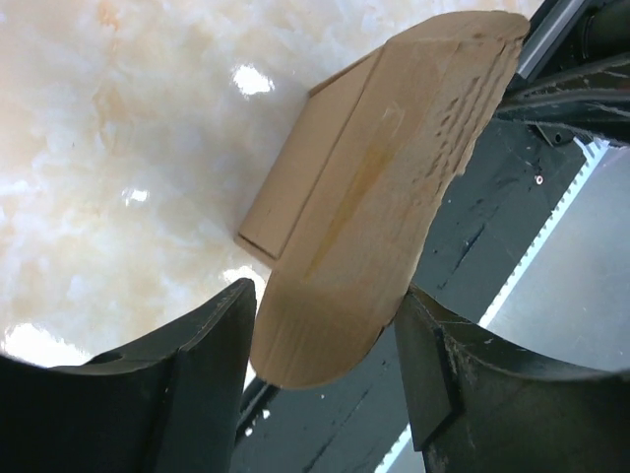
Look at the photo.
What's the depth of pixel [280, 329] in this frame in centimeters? approx. 14.5cm
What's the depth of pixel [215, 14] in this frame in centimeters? approx. 23.1cm
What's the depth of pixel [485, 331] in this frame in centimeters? approx. 9.2cm
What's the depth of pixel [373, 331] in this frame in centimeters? approx. 12.6cm
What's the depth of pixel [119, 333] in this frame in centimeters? approx. 23.4cm
